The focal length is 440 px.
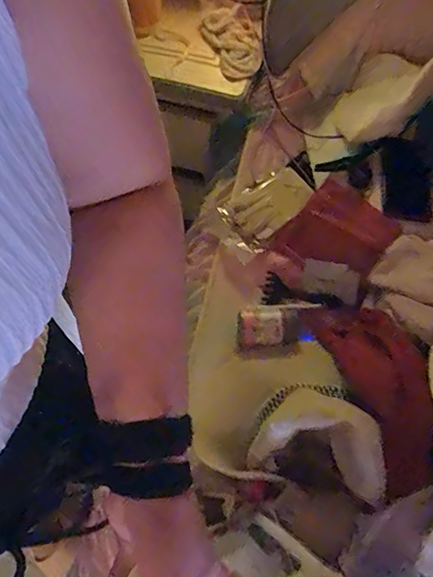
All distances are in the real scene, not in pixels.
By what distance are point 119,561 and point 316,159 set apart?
0.67 metres

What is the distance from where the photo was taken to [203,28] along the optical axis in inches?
32.72

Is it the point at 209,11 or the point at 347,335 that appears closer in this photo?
the point at 347,335

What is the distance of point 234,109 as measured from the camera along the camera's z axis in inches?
31.88

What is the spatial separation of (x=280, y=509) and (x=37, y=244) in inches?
18.68

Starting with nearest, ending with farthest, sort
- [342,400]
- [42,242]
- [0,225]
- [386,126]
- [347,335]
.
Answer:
[0,225] → [42,242] → [342,400] → [347,335] → [386,126]

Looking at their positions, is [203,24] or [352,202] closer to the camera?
[352,202]

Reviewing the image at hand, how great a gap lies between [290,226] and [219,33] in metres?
0.40

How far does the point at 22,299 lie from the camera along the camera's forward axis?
206 mm

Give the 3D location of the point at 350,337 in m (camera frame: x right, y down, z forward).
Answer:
(0.191, 0.070, 0.630)

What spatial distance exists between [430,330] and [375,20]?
55.1 cm

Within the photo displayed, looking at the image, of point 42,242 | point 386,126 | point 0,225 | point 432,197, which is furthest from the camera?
point 386,126

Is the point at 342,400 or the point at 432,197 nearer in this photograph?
the point at 342,400

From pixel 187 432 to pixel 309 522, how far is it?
12.75 inches

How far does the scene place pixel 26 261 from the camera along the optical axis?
0.20m

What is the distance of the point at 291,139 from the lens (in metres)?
0.81

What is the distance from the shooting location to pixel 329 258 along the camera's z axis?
2.314ft

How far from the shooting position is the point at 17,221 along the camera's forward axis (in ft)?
0.63

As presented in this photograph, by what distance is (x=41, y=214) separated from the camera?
0.20 meters

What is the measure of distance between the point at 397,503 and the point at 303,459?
112mm

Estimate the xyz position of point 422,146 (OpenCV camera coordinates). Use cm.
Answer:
(32.5, -22.4, 69.6)

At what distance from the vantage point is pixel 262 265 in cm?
70.6

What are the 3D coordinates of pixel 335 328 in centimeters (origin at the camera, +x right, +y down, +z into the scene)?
(17.4, 5.9, 64.6)
